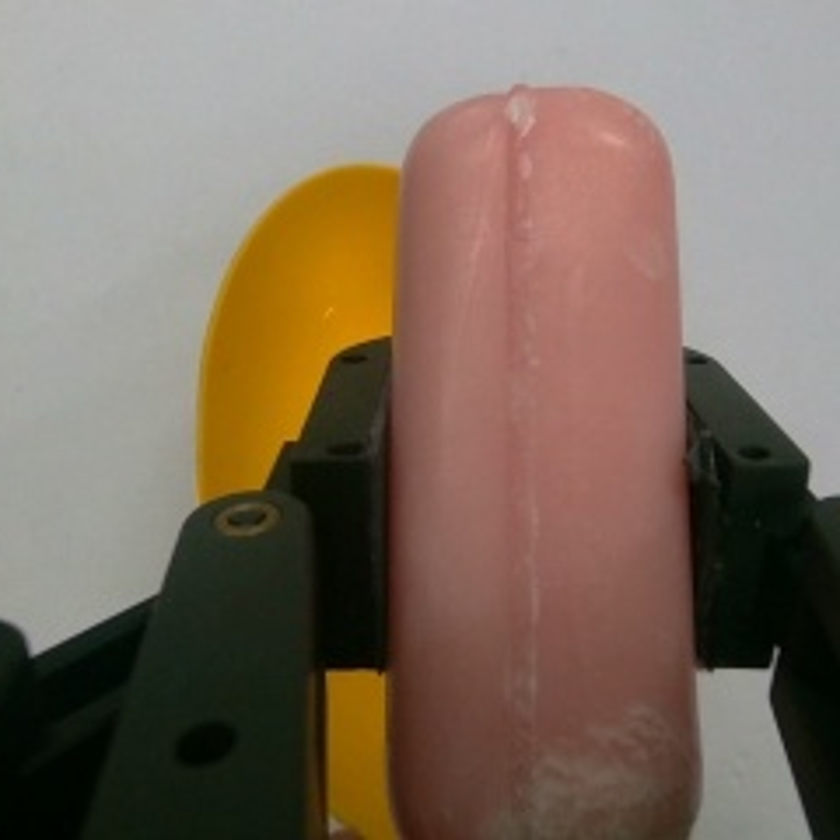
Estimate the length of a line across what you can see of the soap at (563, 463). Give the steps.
Physical size ≈ 3.3 cm
Edge pixels: (390, 463), (680, 463)
Size in the image = 680 − 390 = 290 px
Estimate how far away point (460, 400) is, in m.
0.083
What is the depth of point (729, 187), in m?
0.216
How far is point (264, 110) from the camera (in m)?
0.223
